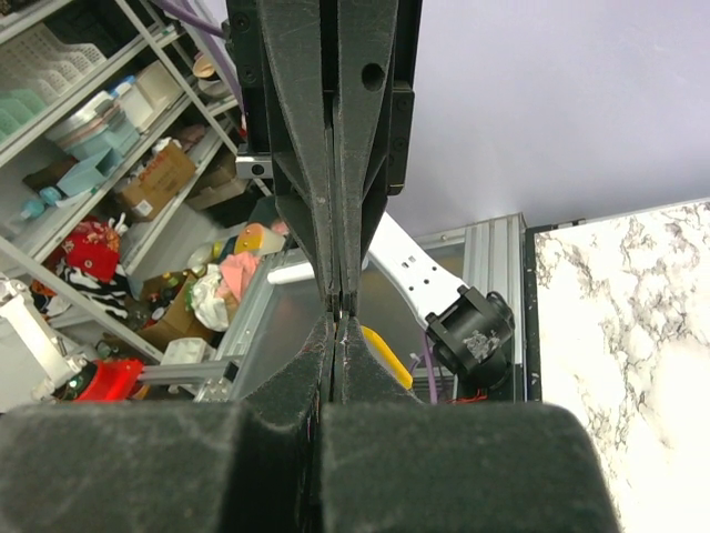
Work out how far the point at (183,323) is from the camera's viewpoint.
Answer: around 2.02 m
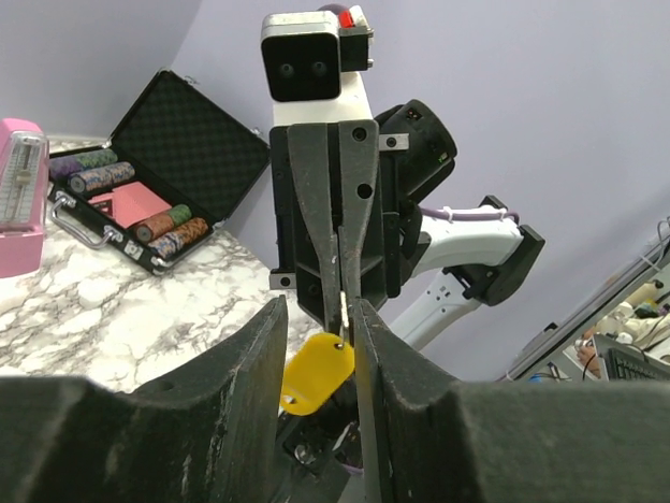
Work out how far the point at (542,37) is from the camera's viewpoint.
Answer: around 0.73 m
